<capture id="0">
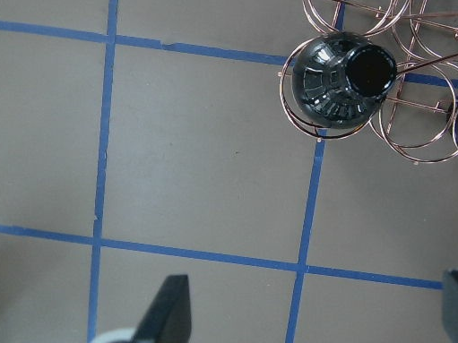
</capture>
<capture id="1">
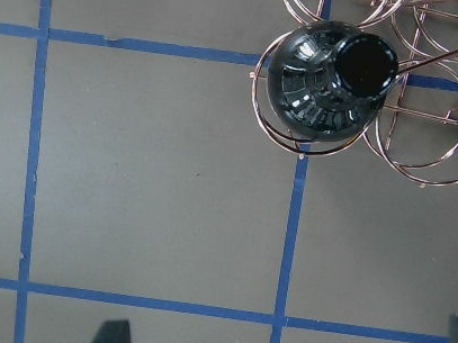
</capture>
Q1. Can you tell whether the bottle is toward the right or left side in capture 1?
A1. right

